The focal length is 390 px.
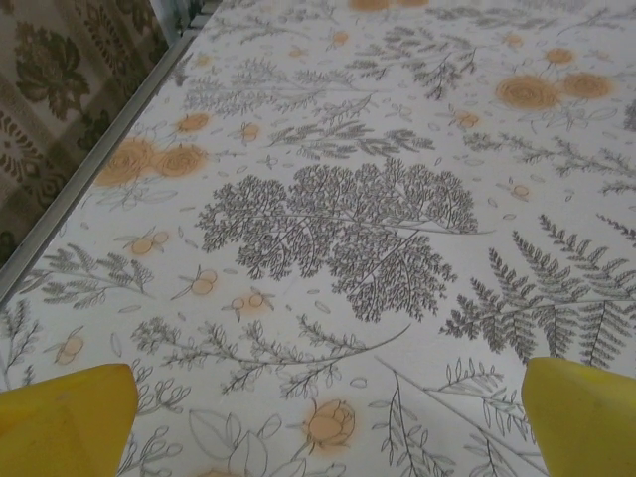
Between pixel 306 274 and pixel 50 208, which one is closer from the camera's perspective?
pixel 306 274

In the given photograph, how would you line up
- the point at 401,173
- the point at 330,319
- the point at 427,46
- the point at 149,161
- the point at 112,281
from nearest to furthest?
the point at 330,319 < the point at 112,281 < the point at 401,173 < the point at 149,161 < the point at 427,46

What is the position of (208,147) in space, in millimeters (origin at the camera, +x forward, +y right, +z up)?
(261, -77, 62)

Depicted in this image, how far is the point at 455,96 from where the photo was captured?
271 millimetres

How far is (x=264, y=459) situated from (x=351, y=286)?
0.276 ft

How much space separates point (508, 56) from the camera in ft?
0.965

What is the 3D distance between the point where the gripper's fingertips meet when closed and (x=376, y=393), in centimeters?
7.8

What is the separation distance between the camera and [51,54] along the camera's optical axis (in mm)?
299

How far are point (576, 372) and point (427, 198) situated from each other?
0.487 feet

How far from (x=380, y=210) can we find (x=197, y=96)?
177 millimetres

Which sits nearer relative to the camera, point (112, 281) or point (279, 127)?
point (112, 281)

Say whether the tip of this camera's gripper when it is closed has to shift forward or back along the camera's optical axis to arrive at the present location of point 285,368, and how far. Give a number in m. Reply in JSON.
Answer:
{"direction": "forward", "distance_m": 0.078}

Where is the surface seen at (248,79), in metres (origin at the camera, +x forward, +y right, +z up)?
(0.303, -0.057, 0.125)

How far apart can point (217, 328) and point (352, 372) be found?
2.65 inches

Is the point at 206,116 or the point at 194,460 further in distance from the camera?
the point at 206,116

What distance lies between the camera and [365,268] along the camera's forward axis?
19.8cm

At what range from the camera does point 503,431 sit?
0.151 meters

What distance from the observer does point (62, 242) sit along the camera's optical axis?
8.81 inches

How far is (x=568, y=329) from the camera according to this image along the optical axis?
17.1 cm

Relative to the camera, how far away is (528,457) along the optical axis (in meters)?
0.145

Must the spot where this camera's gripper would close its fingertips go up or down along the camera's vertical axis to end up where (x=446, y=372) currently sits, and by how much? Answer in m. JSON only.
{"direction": "down", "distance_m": 0.023}

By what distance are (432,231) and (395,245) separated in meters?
0.023

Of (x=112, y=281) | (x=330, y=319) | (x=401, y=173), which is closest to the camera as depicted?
(x=330, y=319)

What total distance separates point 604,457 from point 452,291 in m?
0.120

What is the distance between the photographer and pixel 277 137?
261 millimetres

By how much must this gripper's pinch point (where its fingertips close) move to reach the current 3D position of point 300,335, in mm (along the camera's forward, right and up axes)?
(87, -11, -10)

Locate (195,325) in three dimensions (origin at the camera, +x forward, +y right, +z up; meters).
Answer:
(0.187, -0.061, -0.042)
